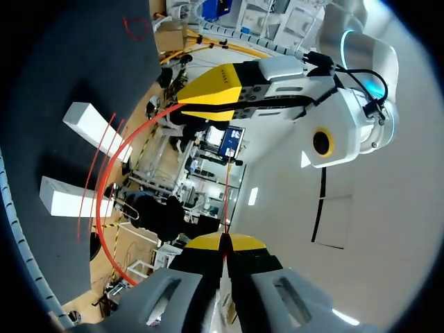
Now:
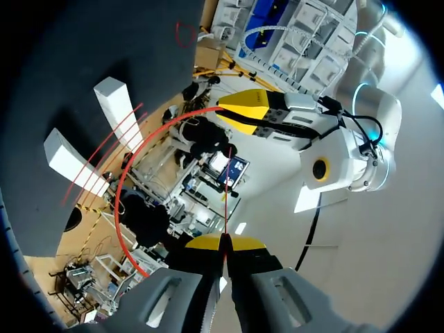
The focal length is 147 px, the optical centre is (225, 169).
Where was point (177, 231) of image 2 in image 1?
[195, 214]
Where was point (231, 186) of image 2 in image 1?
[233, 157]
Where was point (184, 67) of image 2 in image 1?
[148, 59]
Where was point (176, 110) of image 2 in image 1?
[157, 100]
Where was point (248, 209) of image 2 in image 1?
[256, 174]
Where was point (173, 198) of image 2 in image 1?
[180, 185]
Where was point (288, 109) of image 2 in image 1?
[268, 81]
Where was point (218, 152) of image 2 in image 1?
[211, 127]
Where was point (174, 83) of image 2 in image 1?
[143, 78]
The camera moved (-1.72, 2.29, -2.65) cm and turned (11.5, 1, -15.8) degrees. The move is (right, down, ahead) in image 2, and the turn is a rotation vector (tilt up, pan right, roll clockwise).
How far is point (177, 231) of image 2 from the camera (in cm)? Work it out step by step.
Same point in image 1: (195, 214)
Lens distortion: too large to triangulate
Estimated depth ≈ 271.6 cm
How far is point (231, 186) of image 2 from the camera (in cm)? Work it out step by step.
Same point in image 1: (233, 157)
Lens distortion: small
Without the rotation = (233, 157) rotated by (-11.5, -1, 15.8) degrees = (229, 189)
Shift in y = 189 − 186 = 3 px, too small to triangulate
Estimated depth ≈ 252.4 cm
